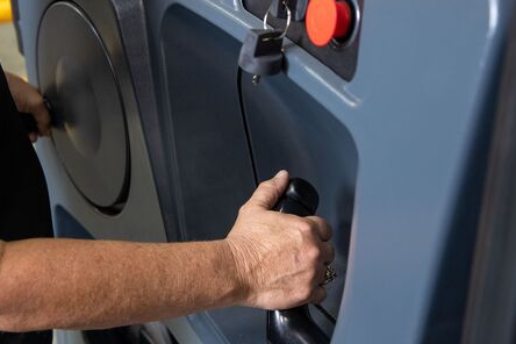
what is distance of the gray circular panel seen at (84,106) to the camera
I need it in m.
1.47 metres
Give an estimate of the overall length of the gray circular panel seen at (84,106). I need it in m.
0.26 metres
